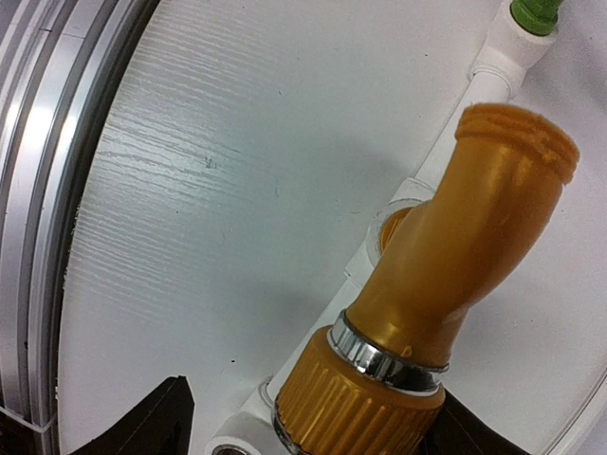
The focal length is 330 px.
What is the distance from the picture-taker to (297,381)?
0.234 ft

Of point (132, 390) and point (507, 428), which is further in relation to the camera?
point (507, 428)

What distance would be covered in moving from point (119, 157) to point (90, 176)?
0.073ft

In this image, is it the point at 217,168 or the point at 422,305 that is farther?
the point at 217,168

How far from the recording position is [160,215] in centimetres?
17.3

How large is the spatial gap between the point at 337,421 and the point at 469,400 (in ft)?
0.801

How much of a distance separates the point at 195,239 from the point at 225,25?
0.408 ft

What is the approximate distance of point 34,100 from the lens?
141 mm

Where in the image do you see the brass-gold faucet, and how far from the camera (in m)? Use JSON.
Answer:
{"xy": [446, 256], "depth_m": 0.058}

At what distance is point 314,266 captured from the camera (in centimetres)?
18.9

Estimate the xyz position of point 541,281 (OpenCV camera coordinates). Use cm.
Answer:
(20.3, 4.4, 21.7)

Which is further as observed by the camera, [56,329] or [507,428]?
[507,428]

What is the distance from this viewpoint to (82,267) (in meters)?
0.172

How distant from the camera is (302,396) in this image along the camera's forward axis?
6.7cm

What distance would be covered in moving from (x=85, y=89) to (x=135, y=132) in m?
0.040

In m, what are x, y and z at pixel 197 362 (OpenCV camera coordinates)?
(-0.063, 0.086, 0.191)

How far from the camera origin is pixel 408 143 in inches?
7.22

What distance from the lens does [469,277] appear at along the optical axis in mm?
56
